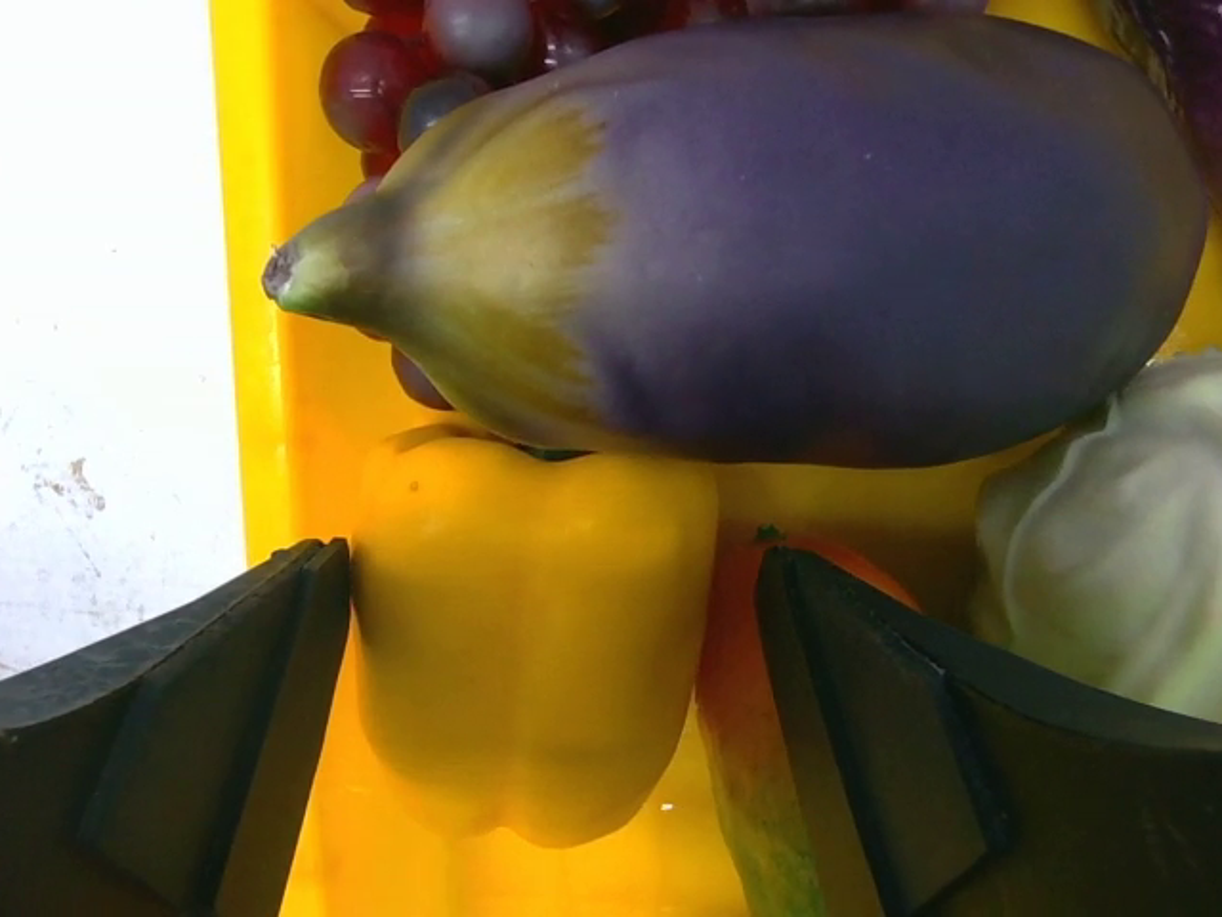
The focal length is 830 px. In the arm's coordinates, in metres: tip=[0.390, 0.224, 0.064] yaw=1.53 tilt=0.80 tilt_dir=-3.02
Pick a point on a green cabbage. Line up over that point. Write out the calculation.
Green cabbage: at (1184, 526)
Spot straight below the gripper: (551, 558)
Gap right in the image ≈ 0.096 m
Gap up in the image ≈ 0.011 m
Image right, in the arm's axes = (cos(yaw), sin(yaw)) = (cos(1.53), sin(1.53)) = (0.041, 0.999)
Image up, in the arm's axes = (-sin(yaw), cos(yaw)) = (-0.999, 0.041)
Move = gap right × image right + gap up × image up = 0.096 × (0.041, 0.999) + 0.011 × (-0.999, 0.041) = (-0.007, 0.096) m
Target = tip + move = (0.390, 0.224) + (-0.007, 0.096) = (0.383, 0.320) m
Length of the move = √((-0.007)² + 0.096²) = 0.096 m
Lined up before moving (within 0.02 m)? 0.096 ≥ 0.02, so no
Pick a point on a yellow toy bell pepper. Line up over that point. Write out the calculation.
Yellow toy bell pepper: at (531, 562)
Spot straight below the gripper: (551, 558)
Gap right in the image ≈ 0.000 m
Gap up in the image ≈ 0.003 m
Image right, in the arm's axes = (cos(yaw), sin(yaw)) = (cos(1.53), sin(1.53)) = (0.041, 0.999)
Image up, in the arm's axes = (-sin(yaw), cos(yaw)) = (-0.999, 0.041)
Move = gap right × image right + gap up × image up = 0.000 × (0.041, 0.999) + 0.003 × (-0.999, 0.041) = (-0.003, 0.000) m
Target = tip + move = (0.390, 0.224) + (-0.003, 0.000) = (0.387, 0.224) m
Length of the move = √((-0.003)² + 0.000²) = 0.003 m
Lined up before moving (within 0.02 m)? 0.003 < 0.02, so yes
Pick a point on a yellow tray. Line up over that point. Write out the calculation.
Yellow tray: at (323, 405)
Spot straight below the gripper: (551, 558)
Gap right in the image ≈ -0.043 m
Gap up in the image ≈ 0.027 m
Image right, in the arm's axes = (cos(yaw), sin(yaw)) = (cos(1.53), sin(1.53)) = (0.041, 0.999)
Image up, in the arm's axes = (-sin(yaw), cos(yaw)) = (-0.999, 0.041)
Move = gap right × image right + gap up × image up = -0.043 × (0.041, 0.999) + 0.027 × (-0.999, 0.041) = (-0.029, -0.042) m
Target = tip + move = (0.390, 0.224) + (-0.029, -0.042) = (0.361, 0.182) m
Length of the move = √((-0.029)² + (-0.042)²) = 0.051 m
Lined up before moving (within 0.02 m)? 0.051 ≥ 0.02, so no
